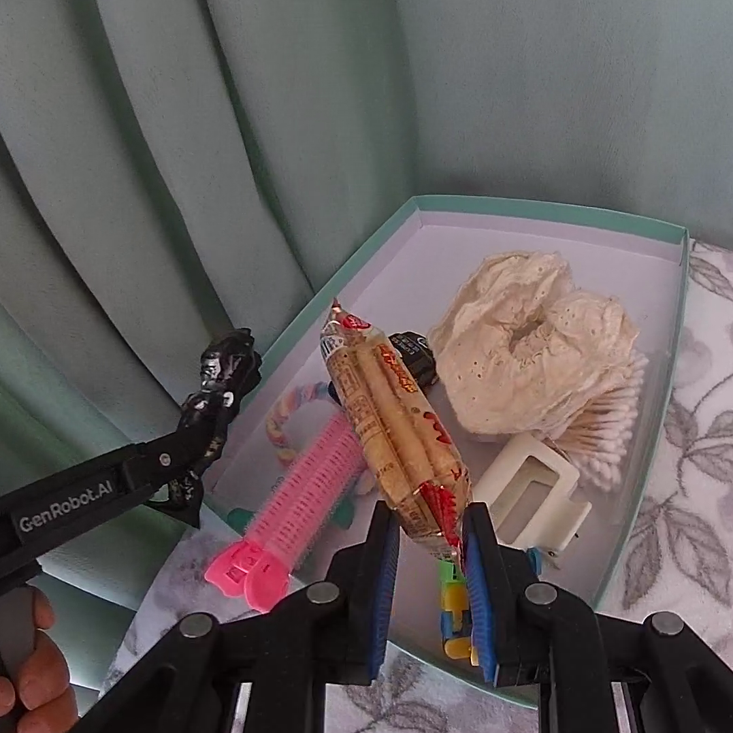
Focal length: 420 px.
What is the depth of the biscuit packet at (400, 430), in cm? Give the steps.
True span ≈ 2.3 cm
Opposite edges: (363, 448), (435, 414)
Span in the image = √((435 - 363)² + (448 - 414)²) = 80 px
Distance from the camera = focal length · true span / span in the image = 420 · 2.3 / 80 = 12.1 cm
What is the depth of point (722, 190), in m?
0.21
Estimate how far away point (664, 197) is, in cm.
23.9
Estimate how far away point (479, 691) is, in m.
0.13
